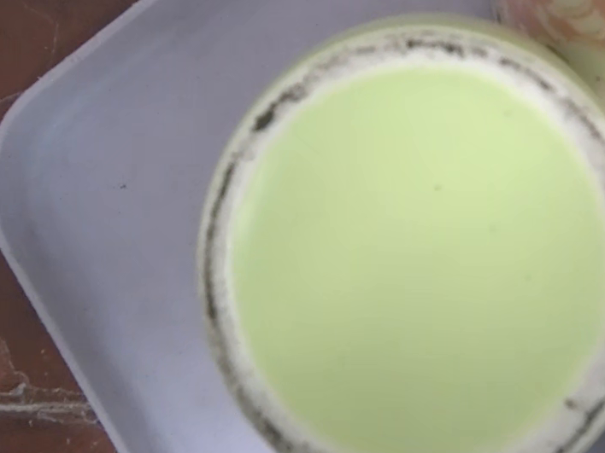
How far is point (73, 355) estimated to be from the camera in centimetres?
19.3

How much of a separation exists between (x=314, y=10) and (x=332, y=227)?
0.119 metres

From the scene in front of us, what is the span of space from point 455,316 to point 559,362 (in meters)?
0.014

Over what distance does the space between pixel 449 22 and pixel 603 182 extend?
0.026 m

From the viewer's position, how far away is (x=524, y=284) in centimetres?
6.7

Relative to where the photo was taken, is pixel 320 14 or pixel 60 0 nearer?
pixel 320 14

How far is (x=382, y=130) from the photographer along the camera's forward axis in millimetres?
69

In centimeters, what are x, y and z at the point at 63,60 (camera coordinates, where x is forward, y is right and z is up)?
(18.7, -7.0, 4.8)

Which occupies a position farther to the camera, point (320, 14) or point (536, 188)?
point (320, 14)

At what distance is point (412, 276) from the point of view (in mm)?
71

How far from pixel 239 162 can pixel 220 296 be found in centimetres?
1.6

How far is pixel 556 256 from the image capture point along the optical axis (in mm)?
66

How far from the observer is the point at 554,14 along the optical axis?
0.095 m

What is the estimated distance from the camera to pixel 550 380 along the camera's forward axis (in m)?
0.068

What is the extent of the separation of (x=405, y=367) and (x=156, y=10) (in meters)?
0.144

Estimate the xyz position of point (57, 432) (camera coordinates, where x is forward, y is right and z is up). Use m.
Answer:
(0.215, -0.078, -0.063)

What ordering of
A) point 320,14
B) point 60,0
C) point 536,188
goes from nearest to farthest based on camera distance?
point 536,188
point 320,14
point 60,0

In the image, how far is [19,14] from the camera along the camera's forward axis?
0.672ft

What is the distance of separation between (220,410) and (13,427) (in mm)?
75

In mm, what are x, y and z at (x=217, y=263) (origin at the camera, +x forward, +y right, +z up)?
(77, -10, -4)

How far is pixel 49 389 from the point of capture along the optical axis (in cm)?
21.5

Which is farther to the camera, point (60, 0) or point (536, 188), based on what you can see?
point (60, 0)

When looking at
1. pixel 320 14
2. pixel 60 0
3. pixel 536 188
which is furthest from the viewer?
pixel 60 0
